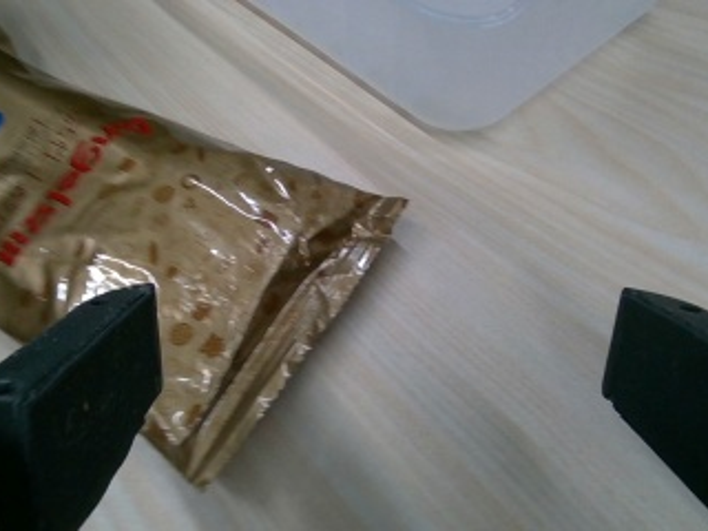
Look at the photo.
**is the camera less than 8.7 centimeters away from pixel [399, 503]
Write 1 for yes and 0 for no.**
0

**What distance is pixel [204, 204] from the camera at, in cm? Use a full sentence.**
Seen from the camera, pixel [204, 204] lies at a depth of 14.1 centimeters.

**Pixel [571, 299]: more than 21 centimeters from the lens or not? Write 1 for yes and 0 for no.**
0

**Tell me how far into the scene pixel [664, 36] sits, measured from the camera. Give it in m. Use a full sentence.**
From where the picture was taken, pixel [664, 36] is about 0.206 meters away.

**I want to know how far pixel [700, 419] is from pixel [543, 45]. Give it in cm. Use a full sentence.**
The estimated distance from pixel [543, 45] to pixel [700, 419] is 17.7 centimeters.

